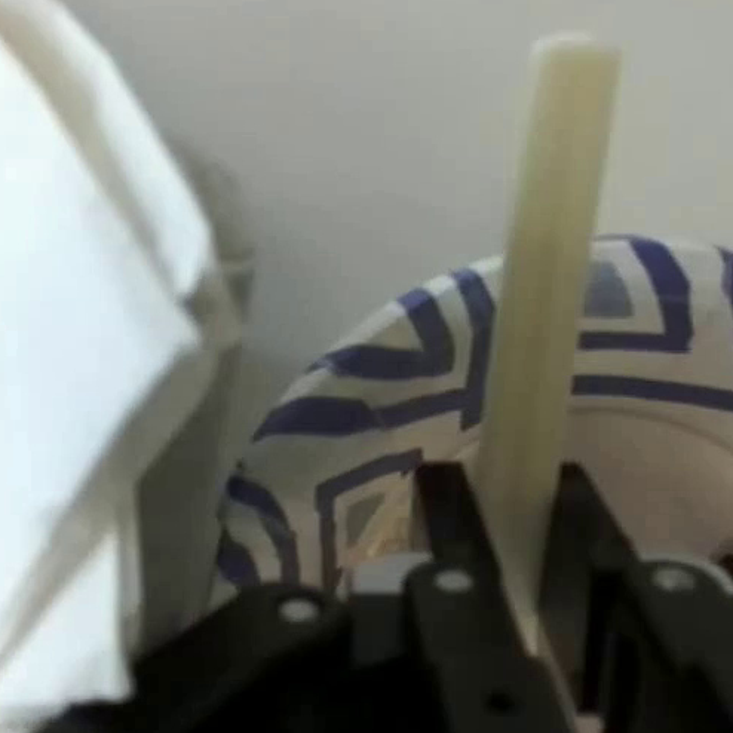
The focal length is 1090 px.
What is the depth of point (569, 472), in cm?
16.2
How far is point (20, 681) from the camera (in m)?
0.111
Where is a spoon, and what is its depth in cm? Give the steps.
Location: (549, 255)
Edges: (493, 337), (574, 347)
Span in pixels = √((574 − 493)² + (347 − 337)²) = 82 px
Real span ≈ 1.1 cm
Depth = focal length × real span / span in pixels = 1090 × 1.1 / 82 = 14.6 cm
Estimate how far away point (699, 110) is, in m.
0.220
